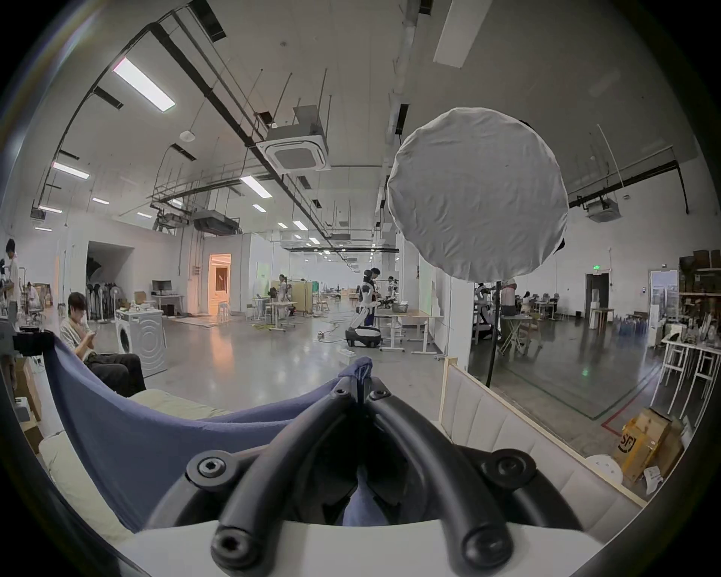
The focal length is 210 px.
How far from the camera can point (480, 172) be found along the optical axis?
67.4 centimetres

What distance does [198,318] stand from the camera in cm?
565.5

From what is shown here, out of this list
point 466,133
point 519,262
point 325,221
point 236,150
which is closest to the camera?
point 466,133

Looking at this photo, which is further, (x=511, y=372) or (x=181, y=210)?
(x=181, y=210)

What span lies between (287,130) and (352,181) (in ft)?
15.20

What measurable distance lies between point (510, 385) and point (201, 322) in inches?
291.26

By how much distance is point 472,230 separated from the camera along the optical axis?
862 millimetres

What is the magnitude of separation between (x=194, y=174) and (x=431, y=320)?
28.134 feet

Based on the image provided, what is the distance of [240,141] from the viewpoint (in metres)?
4.23

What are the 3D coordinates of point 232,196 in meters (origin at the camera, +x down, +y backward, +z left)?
(-3.404, -6.466, 4.715)

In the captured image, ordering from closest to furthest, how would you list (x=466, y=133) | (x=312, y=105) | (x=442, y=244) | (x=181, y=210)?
(x=466, y=133) → (x=442, y=244) → (x=312, y=105) → (x=181, y=210)

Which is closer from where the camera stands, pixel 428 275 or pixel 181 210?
pixel 428 275

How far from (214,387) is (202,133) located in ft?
19.84

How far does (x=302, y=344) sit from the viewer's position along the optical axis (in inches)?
168.33

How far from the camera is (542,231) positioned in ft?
2.17

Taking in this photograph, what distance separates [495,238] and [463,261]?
220 mm

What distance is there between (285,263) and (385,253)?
11.590 ft

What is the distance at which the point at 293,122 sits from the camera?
3.91 m

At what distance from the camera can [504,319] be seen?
3597mm

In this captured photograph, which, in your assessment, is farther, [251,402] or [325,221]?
[325,221]

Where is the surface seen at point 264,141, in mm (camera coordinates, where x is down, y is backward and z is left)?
(-2167, -2454, 1413)

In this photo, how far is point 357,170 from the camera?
6.27 meters

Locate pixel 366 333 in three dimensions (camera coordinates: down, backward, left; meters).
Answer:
(0.880, -4.185, -0.118)
